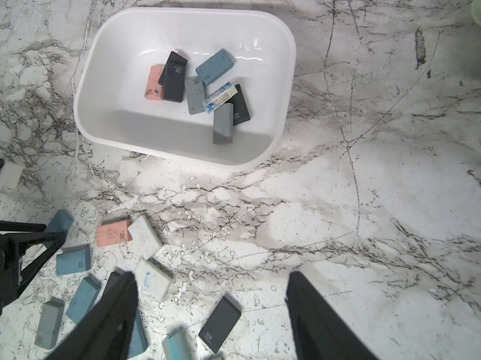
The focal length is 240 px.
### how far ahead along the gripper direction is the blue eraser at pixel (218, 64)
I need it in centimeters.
About 26.4 cm.

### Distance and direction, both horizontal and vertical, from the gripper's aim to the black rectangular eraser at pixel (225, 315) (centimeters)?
1.2 cm right and 17.2 cm down.

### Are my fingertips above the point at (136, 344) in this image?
Yes.

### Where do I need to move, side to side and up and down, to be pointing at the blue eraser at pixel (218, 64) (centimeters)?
0.4 cm right and 4.5 cm up.

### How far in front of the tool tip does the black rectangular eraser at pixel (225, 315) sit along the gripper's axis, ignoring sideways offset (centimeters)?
About 9.5 cm.

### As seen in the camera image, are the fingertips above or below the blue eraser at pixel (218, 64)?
Below.

